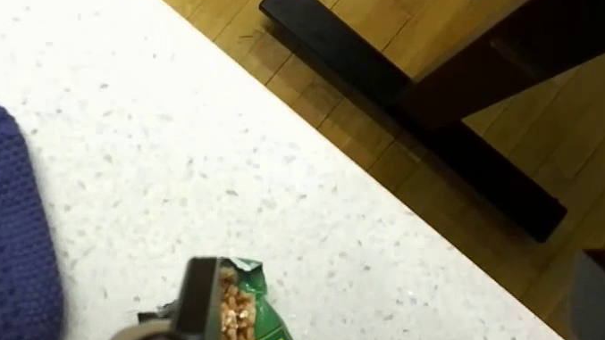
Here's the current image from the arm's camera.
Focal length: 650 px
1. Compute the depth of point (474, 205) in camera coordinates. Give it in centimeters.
Approx. 117.4 cm.
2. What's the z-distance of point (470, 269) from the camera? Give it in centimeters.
Approx. 26.1 cm.
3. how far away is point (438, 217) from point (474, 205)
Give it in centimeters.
Approx. 7.0 cm.
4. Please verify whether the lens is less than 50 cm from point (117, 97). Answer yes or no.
Yes.
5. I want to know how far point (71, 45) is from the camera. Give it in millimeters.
Approx. 252 mm.
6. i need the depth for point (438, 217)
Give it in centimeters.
Approx. 116.4 cm.
